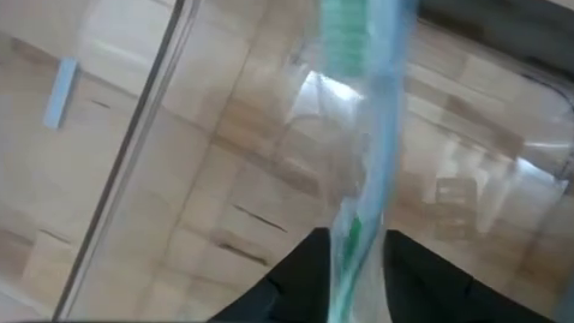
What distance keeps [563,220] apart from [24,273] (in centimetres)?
29.8

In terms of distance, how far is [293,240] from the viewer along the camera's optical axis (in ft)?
0.671

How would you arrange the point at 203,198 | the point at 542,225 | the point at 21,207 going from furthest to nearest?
the point at 21,207 → the point at 203,198 → the point at 542,225

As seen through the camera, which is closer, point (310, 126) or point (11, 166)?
point (310, 126)

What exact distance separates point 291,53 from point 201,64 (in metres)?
0.049

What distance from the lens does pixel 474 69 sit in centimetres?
18.3

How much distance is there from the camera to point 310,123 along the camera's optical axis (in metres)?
0.200

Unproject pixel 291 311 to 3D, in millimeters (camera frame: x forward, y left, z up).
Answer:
(61, -1, -24)

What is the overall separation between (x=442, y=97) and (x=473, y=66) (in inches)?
0.81

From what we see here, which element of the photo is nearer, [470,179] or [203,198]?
[470,179]

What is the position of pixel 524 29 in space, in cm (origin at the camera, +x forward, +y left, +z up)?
(17.2, -10.9, 6.1)

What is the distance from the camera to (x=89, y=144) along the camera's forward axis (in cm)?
22.9

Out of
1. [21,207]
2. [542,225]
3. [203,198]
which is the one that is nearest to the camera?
[542,225]

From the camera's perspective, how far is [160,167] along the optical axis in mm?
220

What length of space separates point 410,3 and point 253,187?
12.0 cm

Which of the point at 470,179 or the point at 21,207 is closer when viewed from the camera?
the point at 470,179

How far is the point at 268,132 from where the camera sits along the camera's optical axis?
0.206 m

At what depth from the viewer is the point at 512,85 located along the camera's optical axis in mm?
179

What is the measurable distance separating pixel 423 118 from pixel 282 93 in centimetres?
7.2

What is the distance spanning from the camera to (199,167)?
0.704 ft

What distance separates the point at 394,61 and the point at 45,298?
24.0 centimetres

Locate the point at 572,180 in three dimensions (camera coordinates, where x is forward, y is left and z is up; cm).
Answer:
(17.5, -13.7, -0.9)

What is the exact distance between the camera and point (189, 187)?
21.6cm
